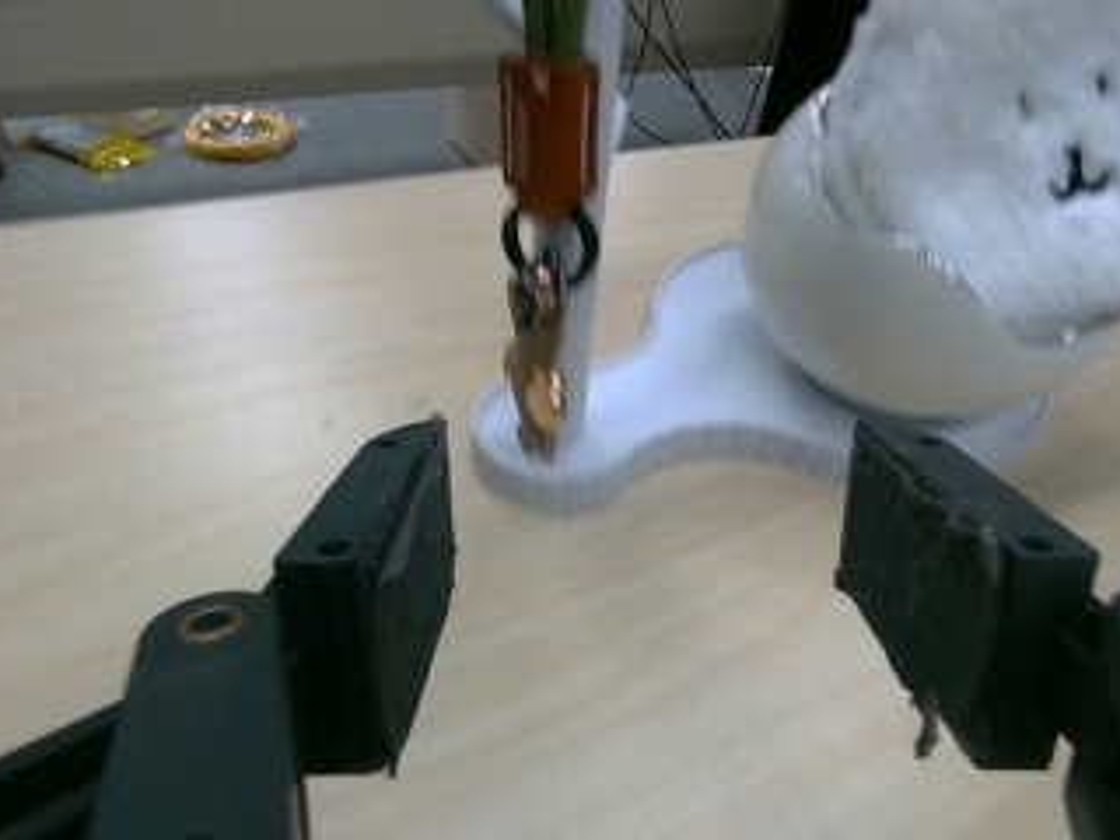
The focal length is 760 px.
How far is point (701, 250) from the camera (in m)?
0.374
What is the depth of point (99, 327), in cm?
31.1
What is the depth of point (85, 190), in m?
1.801
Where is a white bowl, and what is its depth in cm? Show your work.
Pixel: (873, 316)
Edge pixels: (757, 185), (1020, 400)
Span in the image = √((1020 - 757)² + (400 - 185)²) = 340 px
True span ≈ 11.3 cm
Depth = focal length · true span / span in the image = 760 · 11.3 / 340 = 25.3 cm
